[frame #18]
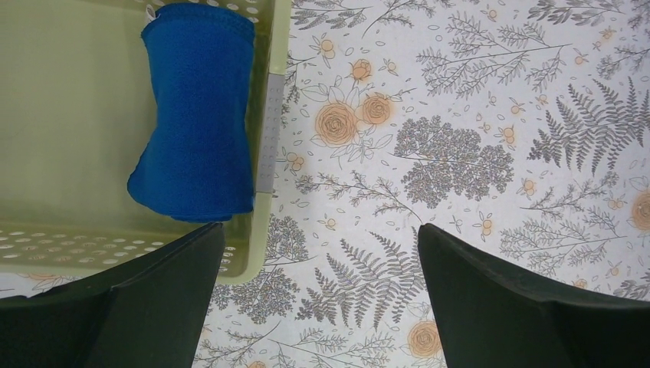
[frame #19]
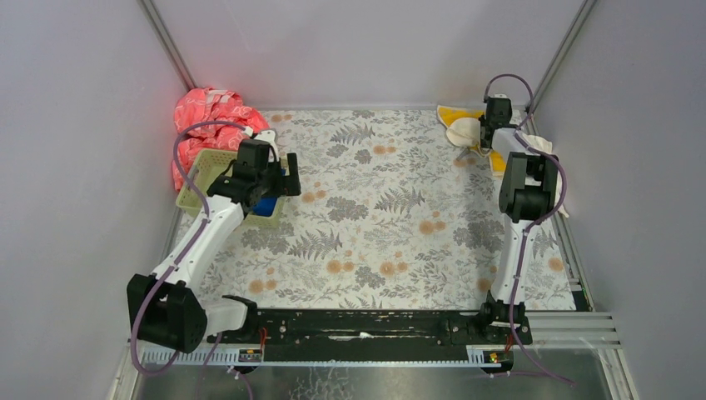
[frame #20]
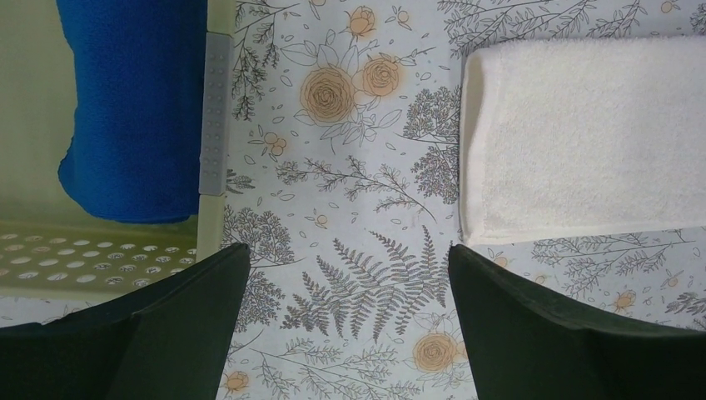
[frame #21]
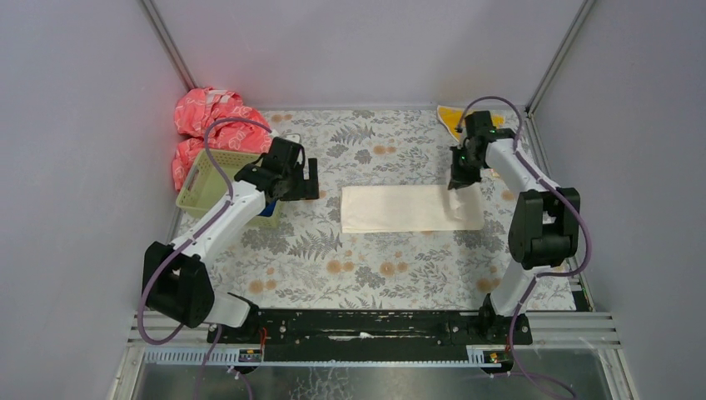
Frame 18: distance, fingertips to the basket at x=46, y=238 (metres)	0.238
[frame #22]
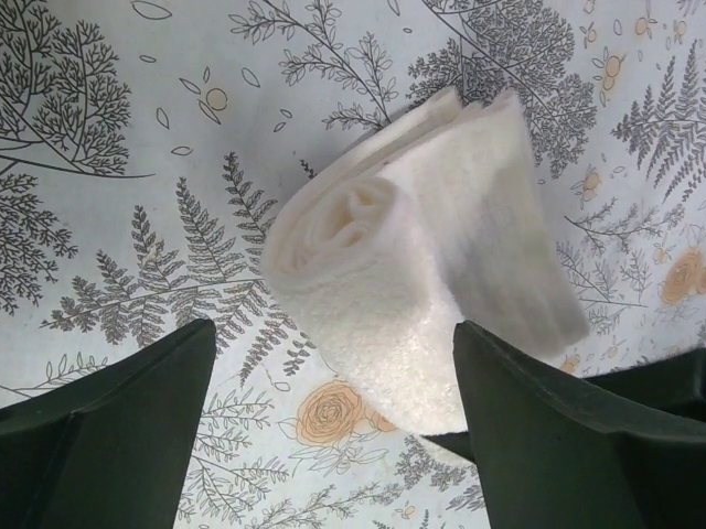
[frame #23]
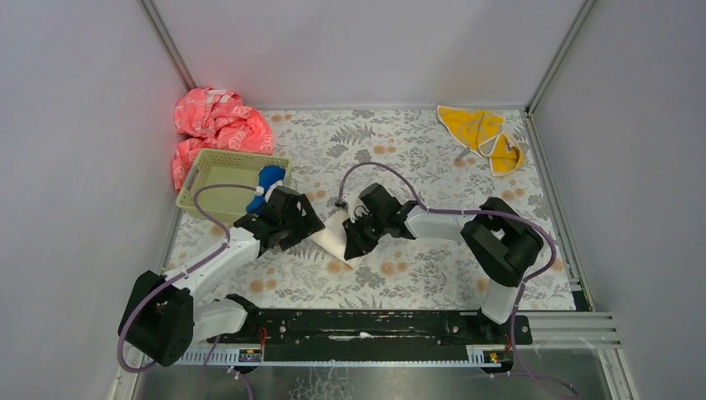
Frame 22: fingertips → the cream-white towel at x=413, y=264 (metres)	0.033
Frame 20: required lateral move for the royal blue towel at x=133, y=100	left
